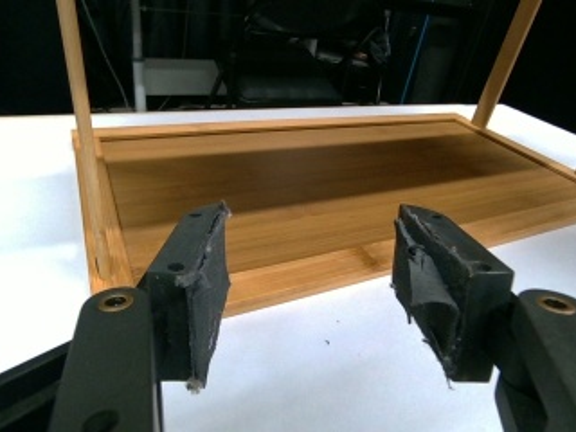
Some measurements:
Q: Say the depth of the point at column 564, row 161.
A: Roughly 461 mm
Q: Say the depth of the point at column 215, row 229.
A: Roughly 94 mm
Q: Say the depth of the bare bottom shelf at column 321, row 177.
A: Roughly 328 mm
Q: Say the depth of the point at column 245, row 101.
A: Roughly 1268 mm
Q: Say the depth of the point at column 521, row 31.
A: Roughly 436 mm
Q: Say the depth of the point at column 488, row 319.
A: Roughly 76 mm
